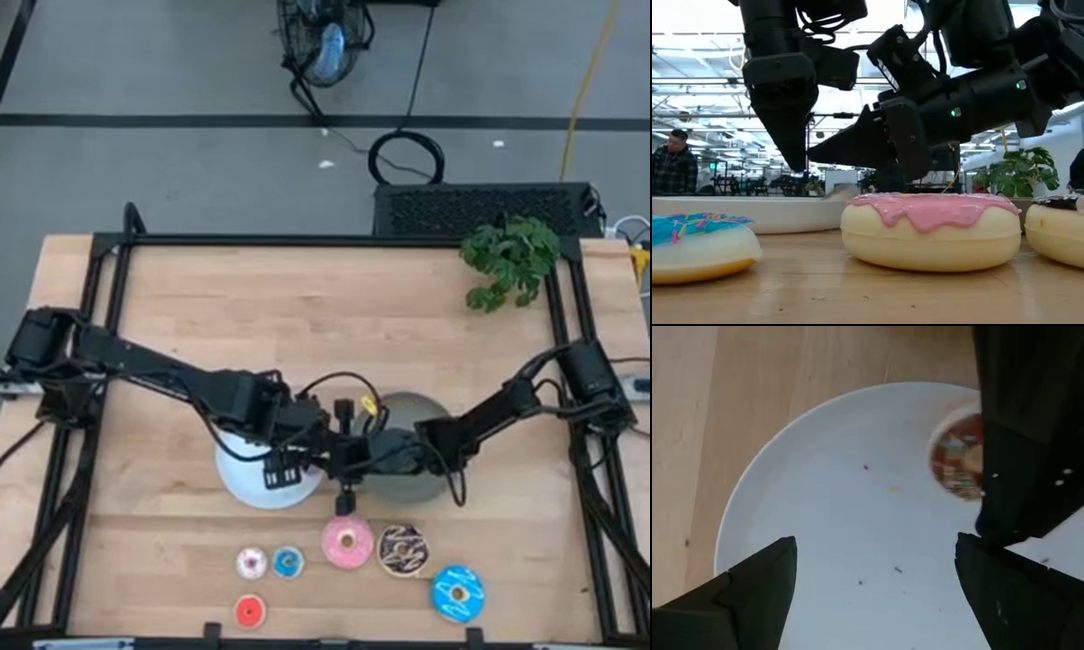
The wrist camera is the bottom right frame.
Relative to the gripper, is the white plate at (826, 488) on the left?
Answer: yes
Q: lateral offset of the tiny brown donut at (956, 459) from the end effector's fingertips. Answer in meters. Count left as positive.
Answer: -0.043
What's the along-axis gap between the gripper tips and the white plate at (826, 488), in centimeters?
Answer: 5.0
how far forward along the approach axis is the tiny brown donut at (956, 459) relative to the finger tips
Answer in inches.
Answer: 1.7
